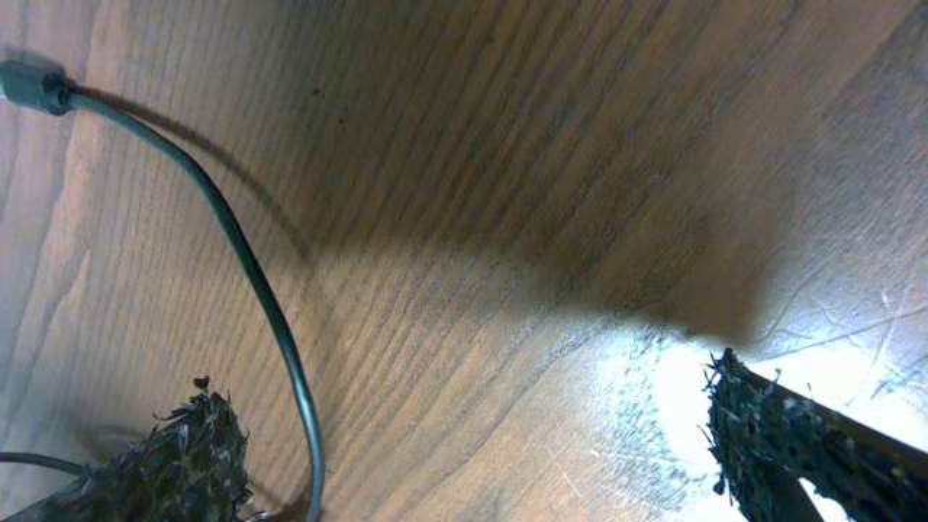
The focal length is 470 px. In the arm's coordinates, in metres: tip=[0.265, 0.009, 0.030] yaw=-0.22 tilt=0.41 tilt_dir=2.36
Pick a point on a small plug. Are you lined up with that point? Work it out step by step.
Small plug: at (34, 87)
Spot straight below the gripper: (512, 350)
Offset right in the picture ≈ -0.173 m
Offset up in the picture ≈ 0.078 m
Picture right, in the arm's axes = (cos(yaw), sin(yaw)) = (cos(-0.22), sin(-0.22)) = (0.976, -0.218)
Picture up, in the arm's axes = (-sin(yaw), cos(yaw)) = (0.218, 0.976)
Move = offset right * picture right + offset up * picture up = -0.173 * (0.976, -0.218) + 0.078 * (0.218, 0.976) = (-0.152, 0.114) m
Target = tip + move = (0.265, 0.009) + (-0.152, 0.114) = (0.113, 0.123) m
Distance to move = sqrt((-0.152)^2 + 0.114^2) = 0.190 m
Lined up (within 0.02 m)? 0.190 >= 0.02, so no
